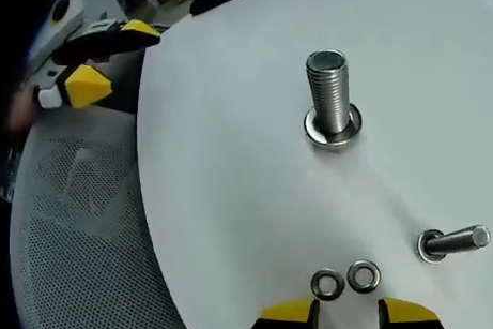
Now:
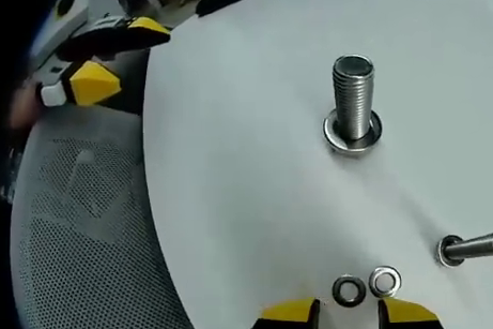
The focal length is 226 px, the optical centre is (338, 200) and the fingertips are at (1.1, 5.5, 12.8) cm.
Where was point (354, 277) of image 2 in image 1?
[333, 271]
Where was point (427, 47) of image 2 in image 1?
[417, 42]
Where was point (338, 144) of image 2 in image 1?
[318, 138]
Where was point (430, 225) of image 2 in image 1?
[411, 220]
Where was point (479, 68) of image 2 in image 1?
[471, 61]
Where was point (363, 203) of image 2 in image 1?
[343, 197]
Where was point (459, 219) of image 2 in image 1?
[443, 212]
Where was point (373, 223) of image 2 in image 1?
[353, 217]
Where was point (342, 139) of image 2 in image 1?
[322, 134]
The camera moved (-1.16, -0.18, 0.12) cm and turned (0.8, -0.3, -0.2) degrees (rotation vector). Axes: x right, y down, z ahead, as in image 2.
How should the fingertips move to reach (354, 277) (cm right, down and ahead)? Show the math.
Same point in image 1: (333, 271)
Lens distortion: small
Corrected for the turn = (333, 271) rotated by (-0.8, 0.3, 0.2) degrees = (334, 274)
Disparity in x = 334 - 354 = -20 px
Pixels from centre = 334 - 338 = -4 px
Depth = (focal length × move right - pixels from centre × move ahead) / disparity = (226 × (-1.16) - (-4) × 0.12) / (-20) = (-262.16 - (-0.48)) / (-20) = -261.68 / (-20) = 13.1 cm
Right of the camera ≈ 1.0 cm
Down from the camera ≈ 4.6 cm
Offset = (right, down, depth) - fingertips = (1.0, 4.6, 13.1) - (1.1, 5.5, 12.8) = (-0.1, -0.9, 0.3) cm
Between the fingers? yes
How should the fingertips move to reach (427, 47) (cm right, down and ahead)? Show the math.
Same point in image 1: (417, 42)
Lens distortion: too large to triangulate
Estimated depth ≈ 18.1 cm
Right of the camera ≈ 9.2 cm
Down from the camera ≈ -15.8 cm
Offset = (right, down, depth) - fingertips = (9.2, -15.8, 18.1) - (1.1, 5.5, 12.8) = (8.1, -21.3, 5.3) cm
Between the fingers? no
